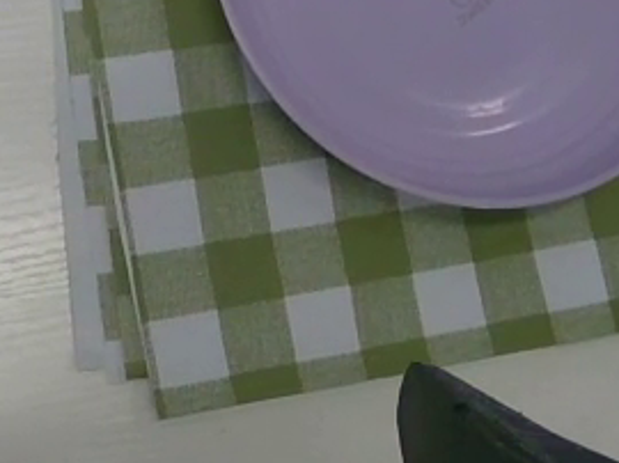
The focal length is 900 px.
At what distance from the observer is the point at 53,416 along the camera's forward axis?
0.299 m

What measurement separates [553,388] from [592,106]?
0.355 ft

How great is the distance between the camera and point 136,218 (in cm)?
31.5

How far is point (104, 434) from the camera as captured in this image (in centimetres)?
30.3

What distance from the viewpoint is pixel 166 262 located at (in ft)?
1.035

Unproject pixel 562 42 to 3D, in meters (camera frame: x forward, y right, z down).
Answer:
(0.368, 0.096, -0.072)

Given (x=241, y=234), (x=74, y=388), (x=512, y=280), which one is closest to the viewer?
(x=74, y=388)

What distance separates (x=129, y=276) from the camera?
0.311m

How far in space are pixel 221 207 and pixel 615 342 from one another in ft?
0.532

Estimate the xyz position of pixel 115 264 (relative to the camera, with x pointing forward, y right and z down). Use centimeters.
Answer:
(31.2, -6.9, 1.2)

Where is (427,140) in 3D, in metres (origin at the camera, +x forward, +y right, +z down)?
(0.345, 0.042, -0.033)

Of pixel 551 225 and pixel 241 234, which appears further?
pixel 551 225

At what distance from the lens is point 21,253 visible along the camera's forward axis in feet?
0.993

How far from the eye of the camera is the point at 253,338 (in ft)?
1.051

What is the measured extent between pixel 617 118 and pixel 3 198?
23.0cm

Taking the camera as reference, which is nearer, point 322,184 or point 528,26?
point 322,184

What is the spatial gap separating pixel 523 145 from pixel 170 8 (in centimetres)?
14.2

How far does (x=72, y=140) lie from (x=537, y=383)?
19.6 centimetres

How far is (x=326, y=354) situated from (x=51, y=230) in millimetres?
108

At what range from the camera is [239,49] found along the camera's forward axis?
0.334m

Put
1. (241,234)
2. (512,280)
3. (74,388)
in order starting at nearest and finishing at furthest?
1. (74,388)
2. (241,234)
3. (512,280)

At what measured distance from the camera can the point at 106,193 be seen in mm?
314
